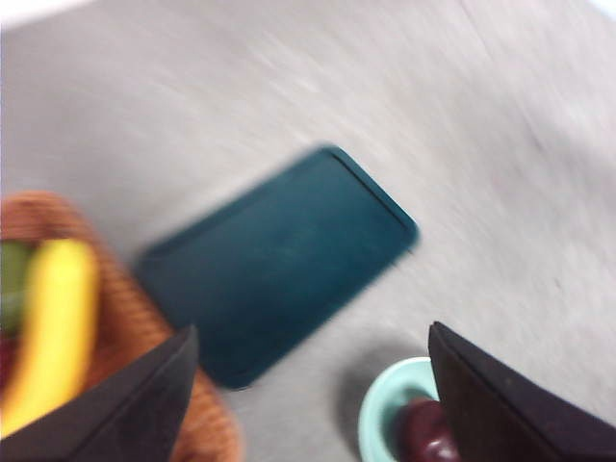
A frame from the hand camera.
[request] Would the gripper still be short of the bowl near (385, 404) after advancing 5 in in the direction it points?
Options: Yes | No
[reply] Yes
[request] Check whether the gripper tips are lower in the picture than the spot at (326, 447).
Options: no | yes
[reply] no
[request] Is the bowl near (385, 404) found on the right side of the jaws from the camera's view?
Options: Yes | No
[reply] Yes
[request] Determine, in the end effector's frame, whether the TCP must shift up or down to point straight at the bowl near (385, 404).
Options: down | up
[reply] down
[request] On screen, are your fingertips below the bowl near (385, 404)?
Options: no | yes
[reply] no
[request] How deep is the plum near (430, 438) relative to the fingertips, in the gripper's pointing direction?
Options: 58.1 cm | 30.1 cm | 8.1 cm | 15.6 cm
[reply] 15.6 cm
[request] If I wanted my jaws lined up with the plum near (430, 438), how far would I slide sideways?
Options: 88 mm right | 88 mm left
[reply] 88 mm right
